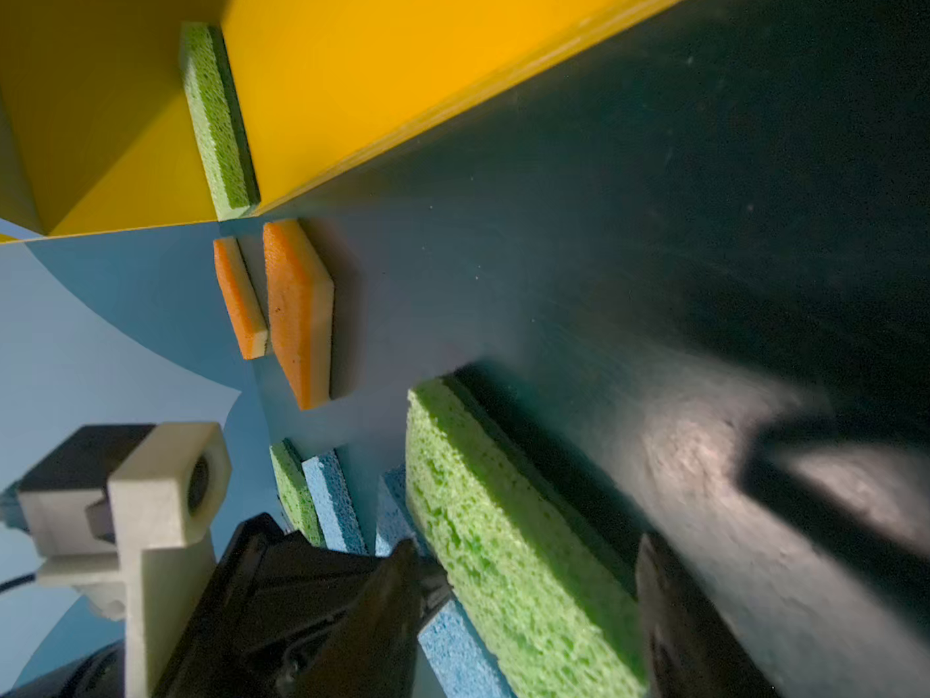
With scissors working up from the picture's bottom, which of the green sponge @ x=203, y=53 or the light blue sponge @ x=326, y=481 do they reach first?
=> the light blue sponge
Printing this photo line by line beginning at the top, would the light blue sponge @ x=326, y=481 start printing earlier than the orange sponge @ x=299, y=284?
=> no
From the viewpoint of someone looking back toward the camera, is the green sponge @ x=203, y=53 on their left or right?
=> right
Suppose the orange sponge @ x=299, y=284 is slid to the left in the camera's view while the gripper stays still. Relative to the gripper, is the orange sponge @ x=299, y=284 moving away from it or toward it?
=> away from it
